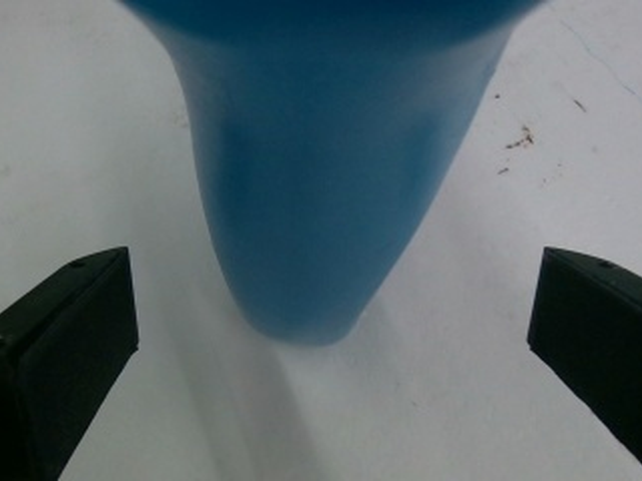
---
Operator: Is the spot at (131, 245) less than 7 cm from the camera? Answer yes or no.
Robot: No
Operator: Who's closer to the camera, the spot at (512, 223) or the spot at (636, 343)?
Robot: spot at (636, 343)
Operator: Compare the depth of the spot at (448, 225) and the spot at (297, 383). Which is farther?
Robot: spot at (448, 225)
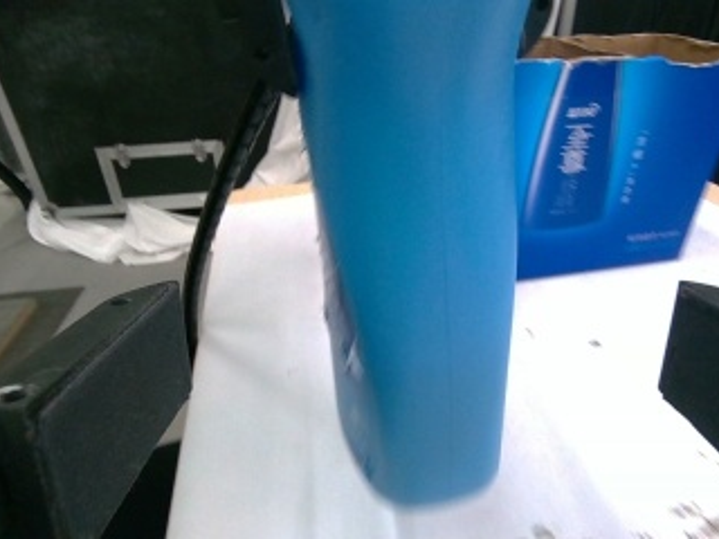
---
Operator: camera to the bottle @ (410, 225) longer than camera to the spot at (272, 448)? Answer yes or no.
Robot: No
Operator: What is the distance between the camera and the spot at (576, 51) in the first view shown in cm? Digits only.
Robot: 21.1
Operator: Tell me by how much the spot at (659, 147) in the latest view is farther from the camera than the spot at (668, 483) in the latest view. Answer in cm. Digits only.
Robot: 11.2
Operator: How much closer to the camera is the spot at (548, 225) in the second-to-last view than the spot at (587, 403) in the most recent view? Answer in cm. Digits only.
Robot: 9.3
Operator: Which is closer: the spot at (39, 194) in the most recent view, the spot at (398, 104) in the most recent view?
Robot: spot at (398, 104) in the most recent view
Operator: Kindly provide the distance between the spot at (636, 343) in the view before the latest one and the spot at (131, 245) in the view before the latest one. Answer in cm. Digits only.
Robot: 15.8
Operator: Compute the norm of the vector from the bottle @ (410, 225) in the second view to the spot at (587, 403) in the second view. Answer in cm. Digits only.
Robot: 21.1
